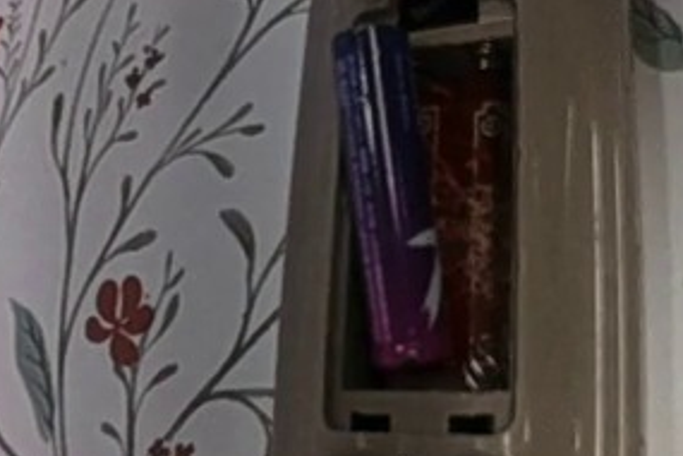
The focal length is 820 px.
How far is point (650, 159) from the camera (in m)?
0.118
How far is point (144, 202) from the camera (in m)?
0.140
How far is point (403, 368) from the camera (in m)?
0.096
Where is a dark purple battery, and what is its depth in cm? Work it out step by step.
Position in the image: (377, 99)
Opposite edges: (368, 24), (411, 365)
Span in pixels = sqrt((411 - 368)^2 + (365 - 24)^2) = 344 px
Actual span ≈ 4.3 cm
Distance from the camera = focal length * actual span / span in pixels = 820 * 4.3 / 344 = 10.2 cm
